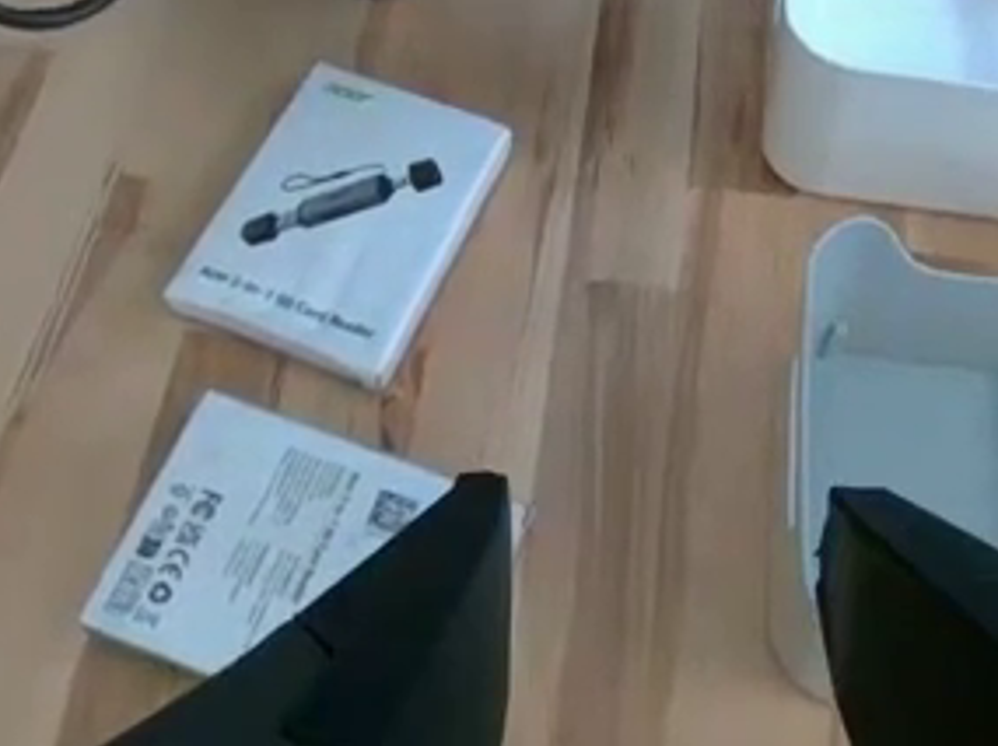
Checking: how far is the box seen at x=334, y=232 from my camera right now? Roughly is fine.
16 inches

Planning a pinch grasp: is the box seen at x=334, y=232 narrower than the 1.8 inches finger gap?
No

